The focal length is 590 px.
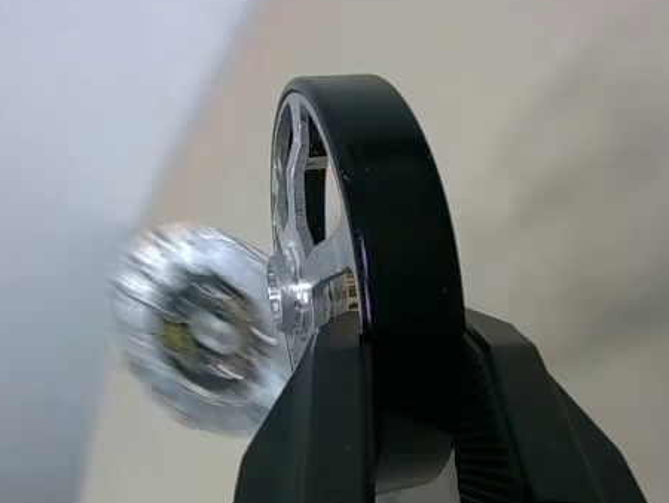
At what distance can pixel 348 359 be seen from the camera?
2.77 inches

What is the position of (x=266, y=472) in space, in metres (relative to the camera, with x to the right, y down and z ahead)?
(-0.007, 0.024, 0.063)

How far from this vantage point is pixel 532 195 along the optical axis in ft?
0.650

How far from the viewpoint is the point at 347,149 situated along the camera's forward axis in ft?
0.269

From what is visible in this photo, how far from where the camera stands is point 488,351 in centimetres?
7.1

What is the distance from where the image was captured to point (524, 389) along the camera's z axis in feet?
0.221

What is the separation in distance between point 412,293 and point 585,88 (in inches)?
5.89

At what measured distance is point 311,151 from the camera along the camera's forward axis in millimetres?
131

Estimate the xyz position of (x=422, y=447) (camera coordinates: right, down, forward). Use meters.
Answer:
(0.012, 0.027, 0.081)

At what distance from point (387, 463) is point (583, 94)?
0.156 meters

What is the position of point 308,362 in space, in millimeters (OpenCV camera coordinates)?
(-3, 14, 71)

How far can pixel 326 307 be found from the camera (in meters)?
0.126

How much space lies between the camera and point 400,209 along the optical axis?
0.078 meters

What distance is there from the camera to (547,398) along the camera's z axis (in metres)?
0.067
